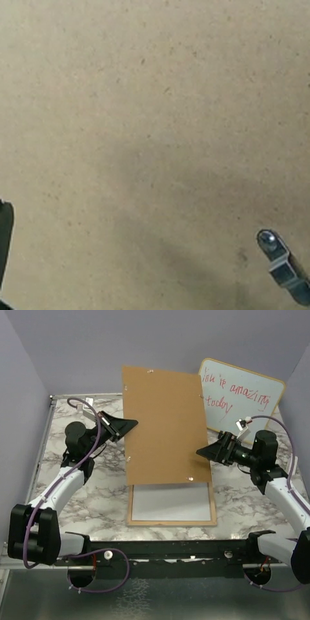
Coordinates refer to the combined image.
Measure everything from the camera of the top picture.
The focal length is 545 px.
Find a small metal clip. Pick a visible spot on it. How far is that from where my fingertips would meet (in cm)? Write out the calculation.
Where the fingertips would meet: pixel (157, 213), depth ≈ 14.9 cm
Small metal clip: pixel (284, 264), depth ≈ 13.9 cm
Ahead = object depth - fingertip depth = 13.9 - 14.9 = -1.0 cm
Right of the fingertips ≈ 3.3 cm
Down from the fingertips ≈ 1.2 cm
Distance = sqrt(ahead^2 + right^2 + down^2) = sqrt((-1.0)^2 + 3.3^2 + 1.2^2) = 3.7 cm
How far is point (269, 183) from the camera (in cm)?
13.8
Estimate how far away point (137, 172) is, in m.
0.17
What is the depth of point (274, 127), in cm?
13.2
